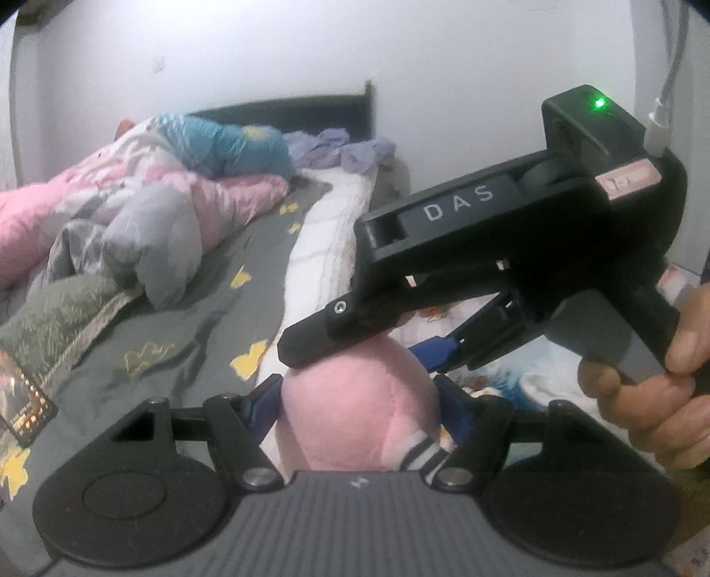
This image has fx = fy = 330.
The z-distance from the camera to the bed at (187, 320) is 45.8 cm.
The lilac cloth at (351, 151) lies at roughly 147.1 cm from the camera.
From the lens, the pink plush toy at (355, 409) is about 11.4 cm away.
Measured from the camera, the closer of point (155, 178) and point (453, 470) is point (453, 470).
